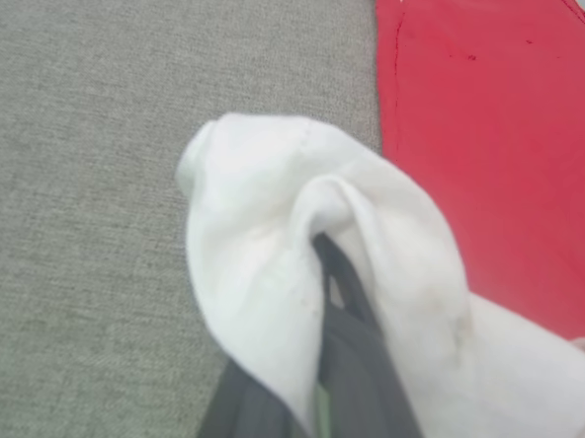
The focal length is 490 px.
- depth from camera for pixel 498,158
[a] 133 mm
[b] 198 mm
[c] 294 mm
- b
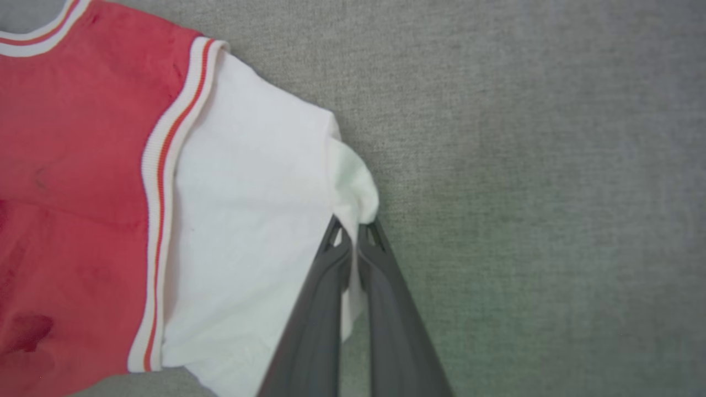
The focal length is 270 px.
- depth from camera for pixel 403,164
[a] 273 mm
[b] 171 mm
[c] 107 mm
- c
